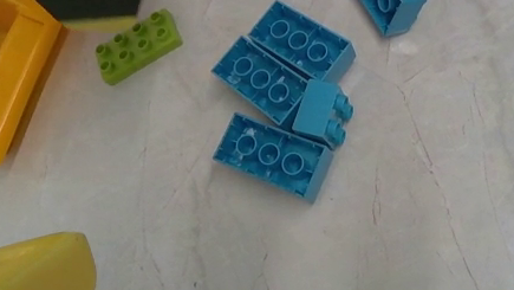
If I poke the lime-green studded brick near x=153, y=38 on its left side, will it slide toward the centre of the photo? yes
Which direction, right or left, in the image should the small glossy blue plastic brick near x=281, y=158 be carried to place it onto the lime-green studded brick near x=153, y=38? left
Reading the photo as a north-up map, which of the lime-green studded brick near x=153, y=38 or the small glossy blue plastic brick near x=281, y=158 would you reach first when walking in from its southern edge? the small glossy blue plastic brick
